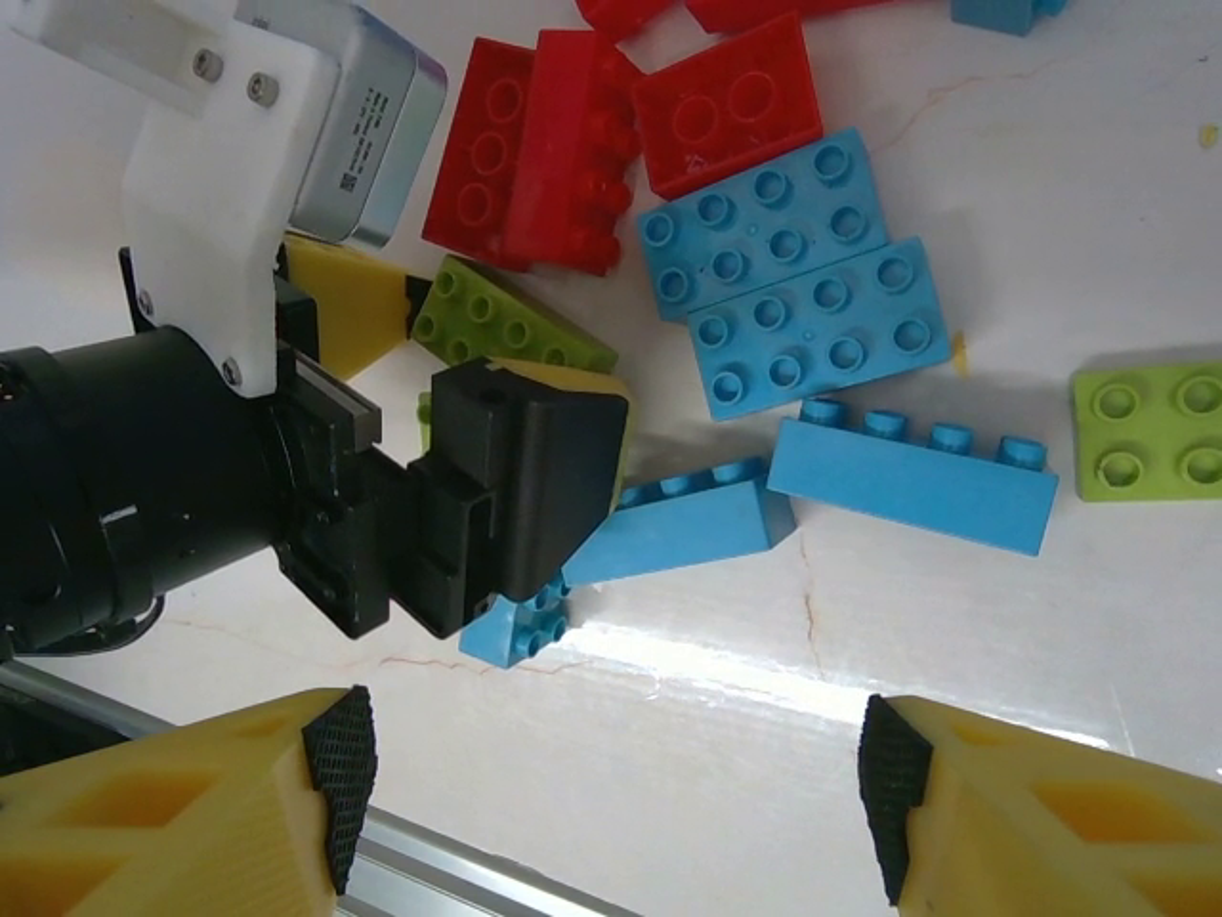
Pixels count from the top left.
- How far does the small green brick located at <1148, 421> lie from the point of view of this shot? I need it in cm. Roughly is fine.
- 17 cm
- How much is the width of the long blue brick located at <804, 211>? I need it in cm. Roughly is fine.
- 3 cm
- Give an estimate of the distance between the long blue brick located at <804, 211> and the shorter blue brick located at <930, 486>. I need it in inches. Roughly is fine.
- 3 in
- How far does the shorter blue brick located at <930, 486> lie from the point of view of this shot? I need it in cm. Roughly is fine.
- 18 cm
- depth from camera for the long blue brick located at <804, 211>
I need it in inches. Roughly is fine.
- 8 in
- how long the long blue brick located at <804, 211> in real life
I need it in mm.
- 63 mm
